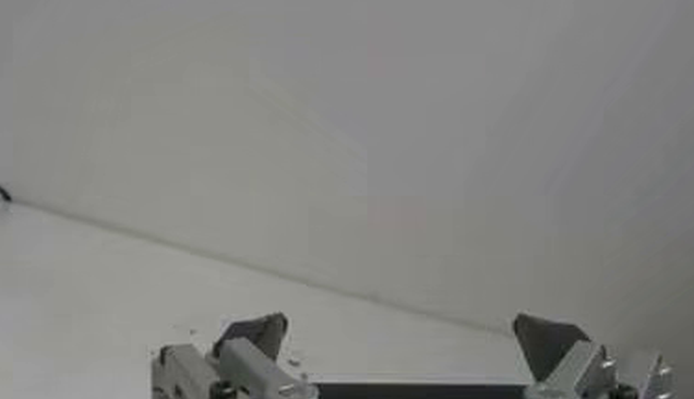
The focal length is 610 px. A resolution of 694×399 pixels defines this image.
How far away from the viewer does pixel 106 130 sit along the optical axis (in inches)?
25.21

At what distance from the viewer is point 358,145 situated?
1.918 feet

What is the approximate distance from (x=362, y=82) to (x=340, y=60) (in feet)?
0.10

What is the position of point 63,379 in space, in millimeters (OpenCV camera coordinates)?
(-185, 118, 406)

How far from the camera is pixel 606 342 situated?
0.58 m

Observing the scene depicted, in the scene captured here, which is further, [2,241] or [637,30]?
[2,241]

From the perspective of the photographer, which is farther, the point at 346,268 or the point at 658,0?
the point at 346,268

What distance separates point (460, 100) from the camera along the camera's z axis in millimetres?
554

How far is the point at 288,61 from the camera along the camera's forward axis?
582mm

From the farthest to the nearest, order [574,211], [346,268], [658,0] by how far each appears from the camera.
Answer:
[346,268] > [574,211] > [658,0]

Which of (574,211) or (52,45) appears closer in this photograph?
(574,211)

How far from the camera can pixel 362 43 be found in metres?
0.56

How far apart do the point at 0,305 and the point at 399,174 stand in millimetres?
350

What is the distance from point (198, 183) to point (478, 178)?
0.28 meters

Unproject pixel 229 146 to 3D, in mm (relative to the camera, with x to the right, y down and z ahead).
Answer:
(-117, -53, 613)

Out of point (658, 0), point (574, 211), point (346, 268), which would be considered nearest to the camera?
point (658, 0)

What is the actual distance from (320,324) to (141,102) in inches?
11.48

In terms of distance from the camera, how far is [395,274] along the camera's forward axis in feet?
1.99

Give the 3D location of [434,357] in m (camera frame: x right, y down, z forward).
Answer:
(0.077, 0.138, 0.531)

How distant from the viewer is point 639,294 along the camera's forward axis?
0.56m

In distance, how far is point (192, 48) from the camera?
601 mm

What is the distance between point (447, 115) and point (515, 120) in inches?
2.47

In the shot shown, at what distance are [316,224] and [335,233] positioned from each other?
21 millimetres
